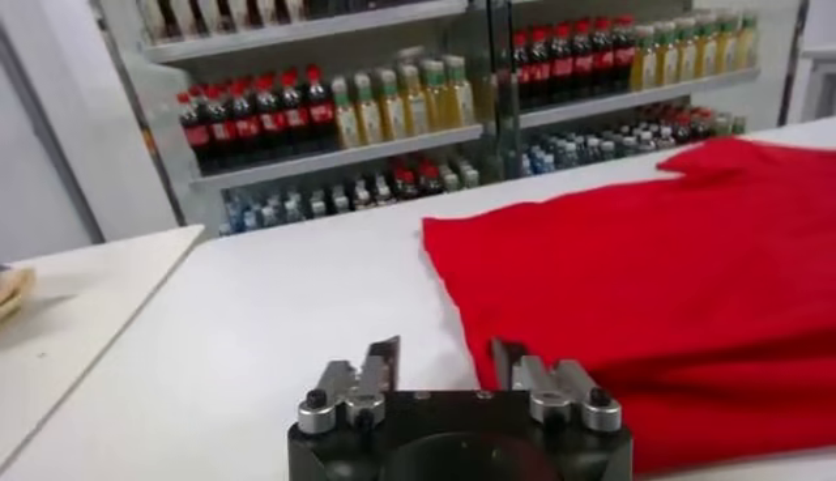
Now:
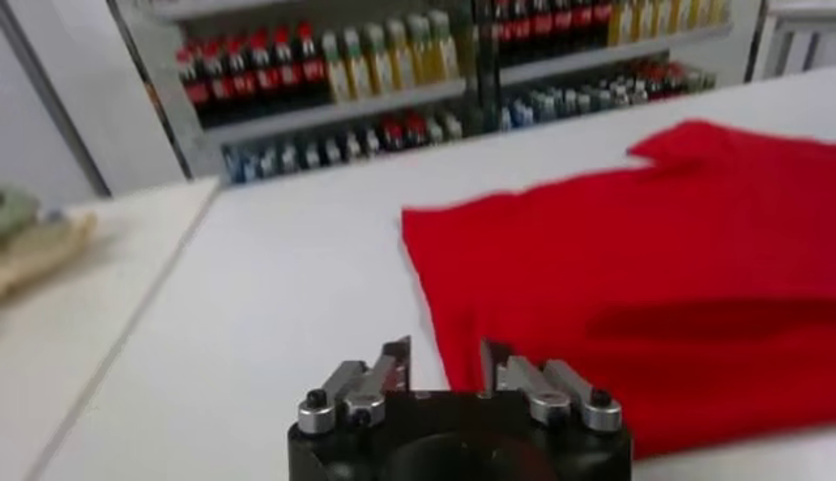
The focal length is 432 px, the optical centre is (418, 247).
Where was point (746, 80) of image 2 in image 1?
[780, 124]
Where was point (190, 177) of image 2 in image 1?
[183, 225]
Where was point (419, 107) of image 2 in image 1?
[432, 154]
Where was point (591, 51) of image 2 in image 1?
[613, 95]
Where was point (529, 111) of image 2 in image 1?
[550, 157]
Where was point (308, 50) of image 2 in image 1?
[317, 92]
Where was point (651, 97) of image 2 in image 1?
[678, 142]
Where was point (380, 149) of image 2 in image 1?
[391, 197]
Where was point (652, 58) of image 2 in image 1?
[675, 103]
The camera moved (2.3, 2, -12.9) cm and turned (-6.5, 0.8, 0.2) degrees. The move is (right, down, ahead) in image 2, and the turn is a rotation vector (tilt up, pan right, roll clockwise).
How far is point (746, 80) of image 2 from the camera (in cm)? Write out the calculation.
In image 1: (780, 124)
Lens distortion: small
With the camera's turn undone = (780, 124) rotated by (6.5, -0.8, -0.2) degrees = (783, 70)
Disparity in x = 783 − 746 = 37 px
Pixels from centre = 783 − 418 = 365 px
Depth = (focal length × move right − pixels from centre × move ahead) / disparity = (432 × 2.3 − 365 × (-12.9)) / 37 = (993.6 − (-4708.5)) / 37 = 5702.1 / 37 = 154.1 cm
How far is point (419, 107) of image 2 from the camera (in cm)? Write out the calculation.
In image 1: (432, 154)
Lens distortion: small
With the camera's turn undone = (432, 154) rotated by (6.5, -0.8, -0.2) degrees = (426, 101)
Disparity in x = 426 − 419 = 7 px, too small to triangulate
Depth ≈ 165.1 cm
